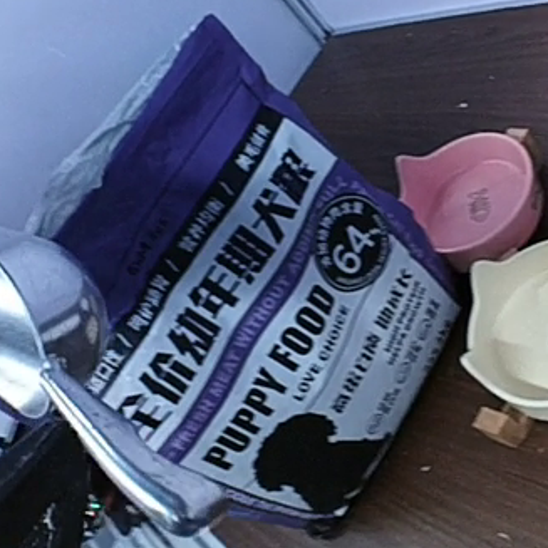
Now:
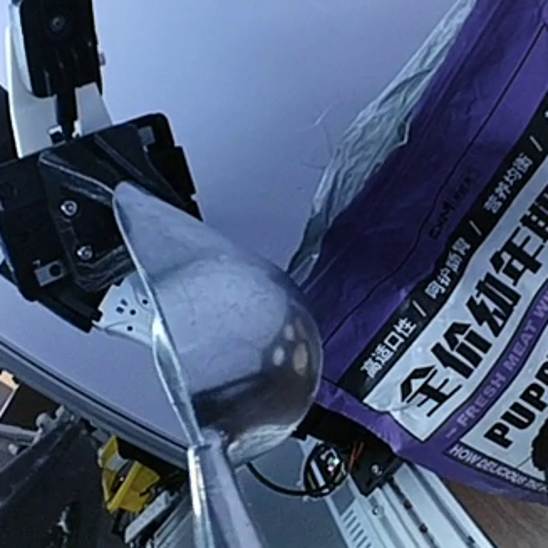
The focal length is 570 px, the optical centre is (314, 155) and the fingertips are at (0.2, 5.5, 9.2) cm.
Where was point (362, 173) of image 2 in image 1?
[67, 215]
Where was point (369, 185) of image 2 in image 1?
[66, 226]
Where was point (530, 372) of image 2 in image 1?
[237, 398]
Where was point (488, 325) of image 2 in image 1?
[191, 355]
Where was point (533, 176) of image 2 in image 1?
[225, 218]
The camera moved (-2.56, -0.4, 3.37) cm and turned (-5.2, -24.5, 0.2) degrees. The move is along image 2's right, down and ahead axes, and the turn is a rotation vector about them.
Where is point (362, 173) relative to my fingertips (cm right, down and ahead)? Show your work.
Same point in image 1: (67, 215)
Lens distortion: too large to triangulate
Depth by eye ≈ 26.6 cm
Right of the camera = (x − centre x) × depth ÷ focal length = (362 − 314) × 26.6 ÷ 570 = 2.2 cm
Down from the camera = (y − centre y) × depth ÷ focal length = (173 − 155) × 26.6 ÷ 570 = 0.8 cm
Offset = (right, down, depth) − fingertips = (2.2, 0.8, 26.6) − (0.2, 5.5, 9.2) = (2.0, -4.7, 17.4) cm
Would the fingertips close on that exact spot? no
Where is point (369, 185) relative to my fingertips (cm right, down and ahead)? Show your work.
Same point in image 1: (66, 226)
Lens distortion: too large to triangulate
Depth by eye ≈ 25.5 cm
Right of the camera = (x − centre x) × depth ÷ focal length = (369 − 314) × 25.5 ÷ 570 = 2.5 cm
Down from the camera = (y − centre y) × depth ÷ focal length = (185 − 155) × 25.5 ÷ 570 = 1.3 cm
Offset = (right, down, depth) − fingertips = (2.5, 1.3, 25.5) − (0.2, 5.5, 9.2) = (2.3, -4.2, 16.3) cm
Would the fingertips close on that exact spot? no
